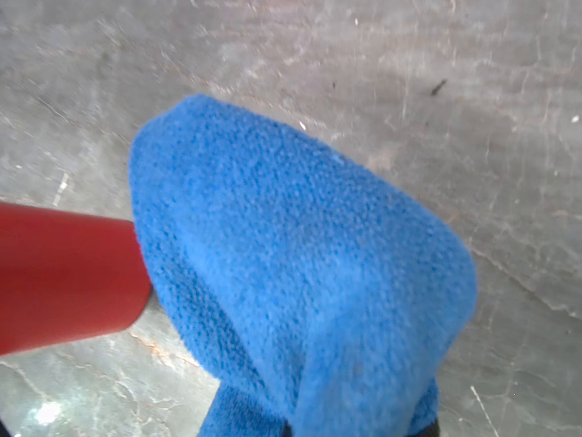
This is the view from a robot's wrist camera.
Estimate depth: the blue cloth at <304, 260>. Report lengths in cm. It's 6.5cm away.
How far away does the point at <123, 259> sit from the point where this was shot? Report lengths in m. I'd say 0.186m.
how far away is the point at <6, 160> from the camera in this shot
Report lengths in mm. Close to 317mm.
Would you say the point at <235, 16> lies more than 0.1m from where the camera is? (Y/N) Y
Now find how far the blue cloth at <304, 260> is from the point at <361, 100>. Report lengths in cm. Estimated: 15.5cm.
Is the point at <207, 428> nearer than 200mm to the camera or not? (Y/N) Y
